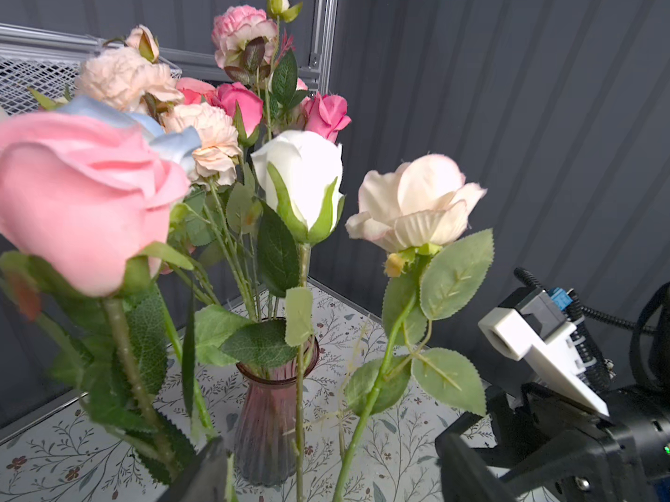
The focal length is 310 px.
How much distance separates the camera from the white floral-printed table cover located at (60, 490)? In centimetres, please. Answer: 40.5 cm
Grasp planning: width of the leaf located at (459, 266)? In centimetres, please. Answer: 3.4 cm
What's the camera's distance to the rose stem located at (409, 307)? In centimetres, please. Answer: 19.7 cm
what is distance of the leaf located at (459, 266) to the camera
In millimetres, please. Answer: 192 mm
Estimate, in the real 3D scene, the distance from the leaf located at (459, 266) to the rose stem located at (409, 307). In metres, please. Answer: 0.038 m
